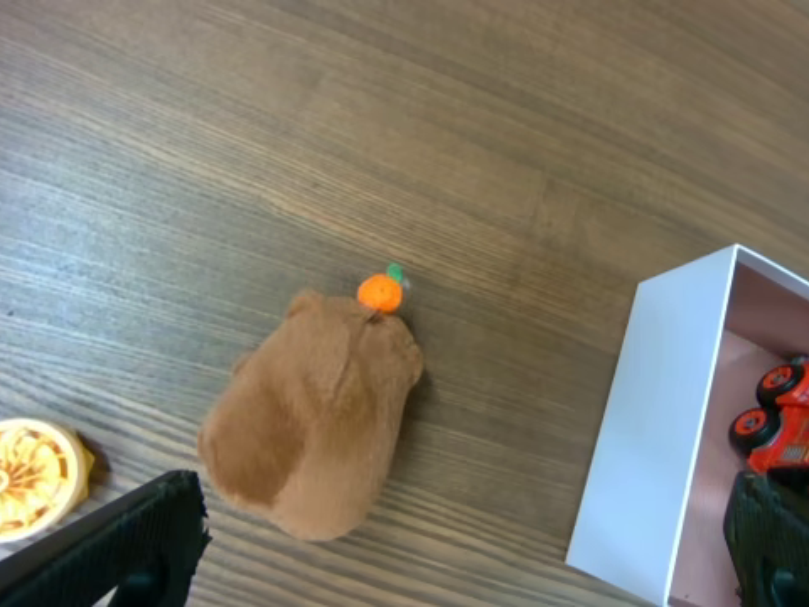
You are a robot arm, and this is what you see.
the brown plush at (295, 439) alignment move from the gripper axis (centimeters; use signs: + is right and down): [-6.9, 7.2]
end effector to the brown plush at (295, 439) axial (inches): 4.0
